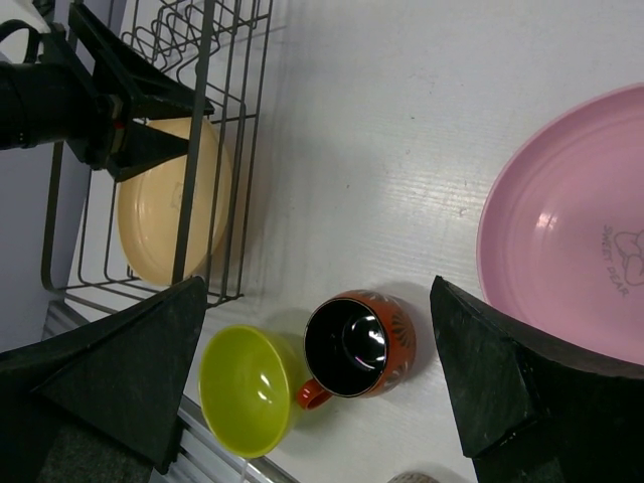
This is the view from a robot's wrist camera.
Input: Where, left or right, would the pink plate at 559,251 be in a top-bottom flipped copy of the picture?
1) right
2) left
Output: 1)
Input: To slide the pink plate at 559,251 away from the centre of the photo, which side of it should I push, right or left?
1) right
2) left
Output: 2)
